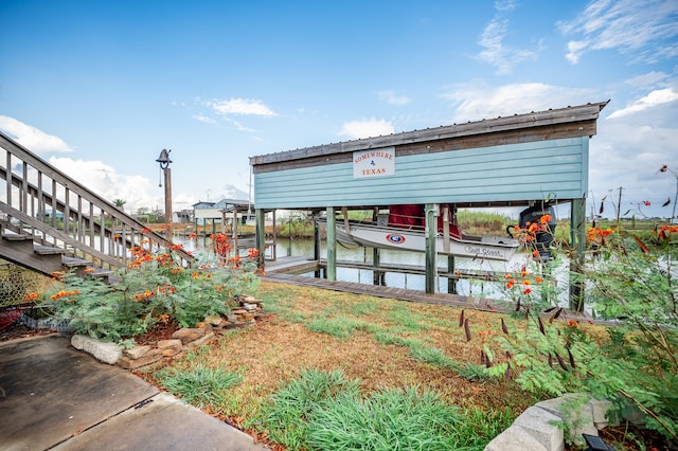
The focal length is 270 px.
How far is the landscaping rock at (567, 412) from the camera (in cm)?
149.5
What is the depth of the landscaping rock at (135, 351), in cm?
281.1
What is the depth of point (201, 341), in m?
3.277
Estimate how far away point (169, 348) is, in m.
2.980
